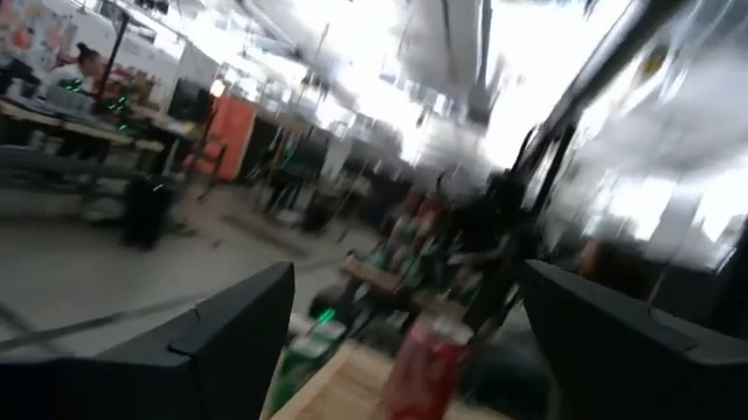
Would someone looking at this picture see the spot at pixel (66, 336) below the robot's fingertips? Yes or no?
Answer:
Yes.
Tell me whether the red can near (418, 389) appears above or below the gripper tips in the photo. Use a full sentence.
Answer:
In the photo, the red can near (418, 389) is below the gripper tips.
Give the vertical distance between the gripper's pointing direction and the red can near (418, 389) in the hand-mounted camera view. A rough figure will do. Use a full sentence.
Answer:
The vertical component of the red can near (418, 389)'s offset from the gripper axis, in the wrist image, is 9in down.
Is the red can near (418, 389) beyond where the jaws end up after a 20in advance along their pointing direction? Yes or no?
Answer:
No.
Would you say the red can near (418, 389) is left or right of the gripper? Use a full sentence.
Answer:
To bring the tool in line with the red can near (418, 389), nudge it right.
